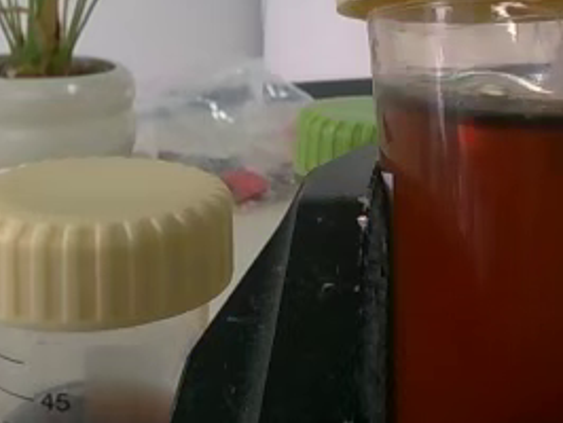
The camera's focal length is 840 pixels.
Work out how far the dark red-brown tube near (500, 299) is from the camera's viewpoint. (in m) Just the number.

0.072

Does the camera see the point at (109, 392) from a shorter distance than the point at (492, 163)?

no

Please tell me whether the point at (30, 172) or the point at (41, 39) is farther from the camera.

point at (41, 39)

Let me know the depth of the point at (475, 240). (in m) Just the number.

0.073

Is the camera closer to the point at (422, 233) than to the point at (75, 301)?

yes

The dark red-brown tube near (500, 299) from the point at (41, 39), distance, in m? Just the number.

0.417

